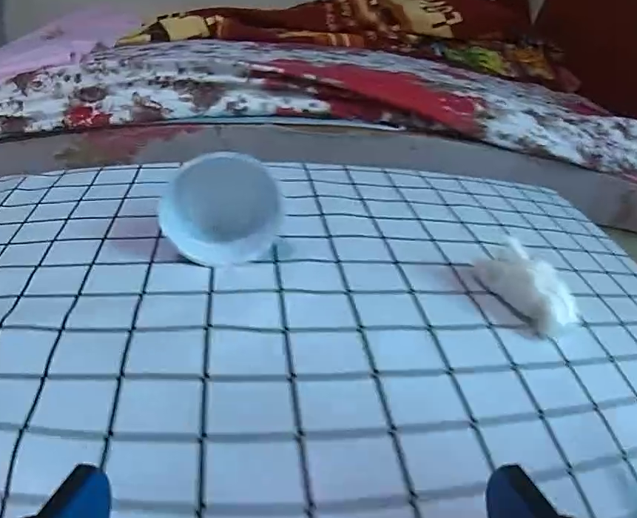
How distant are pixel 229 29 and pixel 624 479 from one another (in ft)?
4.40

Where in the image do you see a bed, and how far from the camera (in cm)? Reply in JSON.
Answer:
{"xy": [272, 93], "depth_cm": 54.1}

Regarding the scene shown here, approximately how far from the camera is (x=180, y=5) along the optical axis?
1.65 m

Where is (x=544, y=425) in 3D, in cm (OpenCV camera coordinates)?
(12.6, 8.6, 21.4)

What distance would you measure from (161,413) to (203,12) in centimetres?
149.0

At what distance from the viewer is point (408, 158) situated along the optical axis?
58.4 centimetres

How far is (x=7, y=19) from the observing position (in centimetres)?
145.0

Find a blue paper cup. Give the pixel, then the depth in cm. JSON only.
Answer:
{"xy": [222, 219], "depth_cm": 31.8}

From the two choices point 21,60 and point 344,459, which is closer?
point 344,459

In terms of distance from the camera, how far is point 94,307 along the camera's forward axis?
25.8 cm

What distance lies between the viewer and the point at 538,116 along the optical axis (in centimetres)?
64.6

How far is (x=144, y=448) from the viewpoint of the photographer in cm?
17.8

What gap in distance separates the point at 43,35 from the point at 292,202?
1455mm

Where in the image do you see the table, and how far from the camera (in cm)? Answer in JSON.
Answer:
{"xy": [235, 427], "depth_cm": 19.6}

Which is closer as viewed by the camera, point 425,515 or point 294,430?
point 425,515

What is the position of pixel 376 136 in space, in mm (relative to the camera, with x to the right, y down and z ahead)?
(74, -159, 567)

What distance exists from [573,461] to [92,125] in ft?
1.88

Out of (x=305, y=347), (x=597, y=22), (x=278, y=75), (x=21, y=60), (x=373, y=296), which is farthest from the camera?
(x=597, y=22)

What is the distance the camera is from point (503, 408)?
0.732ft

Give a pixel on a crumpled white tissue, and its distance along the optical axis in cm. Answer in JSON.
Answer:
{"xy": [529, 286], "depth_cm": 28.3}

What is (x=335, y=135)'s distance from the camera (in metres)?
0.56
